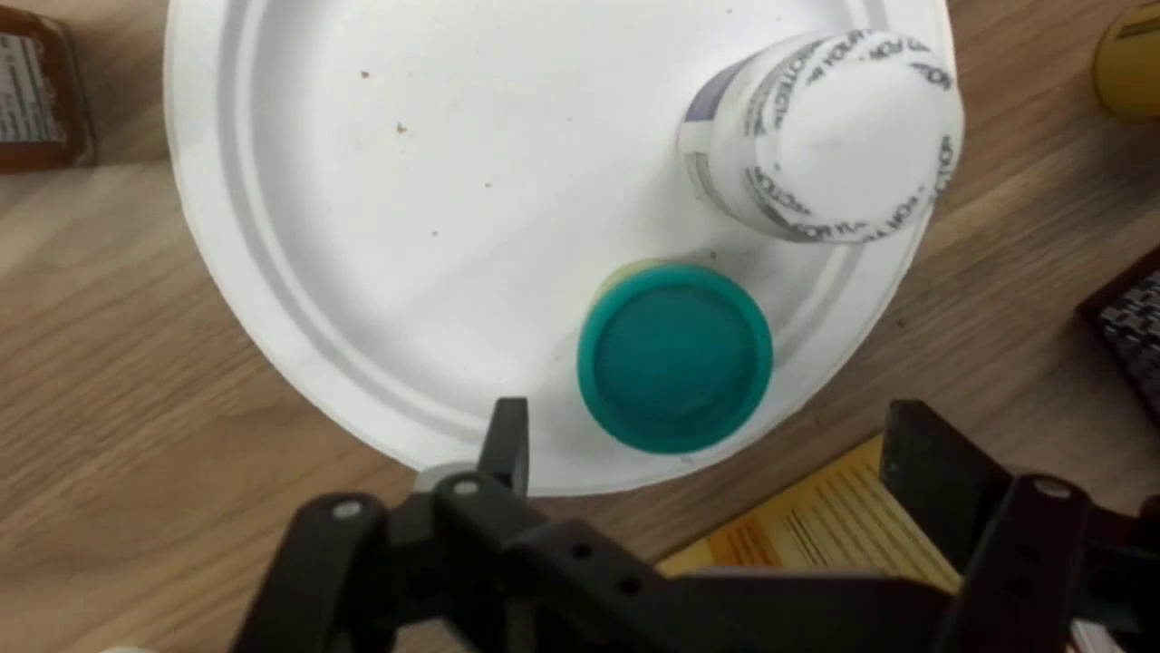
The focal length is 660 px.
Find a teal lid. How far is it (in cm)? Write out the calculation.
Pixel: (674, 357)
Endpoints: (576, 359), (772, 359)
Apparent size = 772 - 576 = 196 px
Physical size ≈ 5.0 cm
Depth = focal length × physical size / apparent size = 660 × 5.0 / 196 = 16.8 cm
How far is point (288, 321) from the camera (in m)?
0.201
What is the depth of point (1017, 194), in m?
0.217
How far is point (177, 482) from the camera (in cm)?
23.5
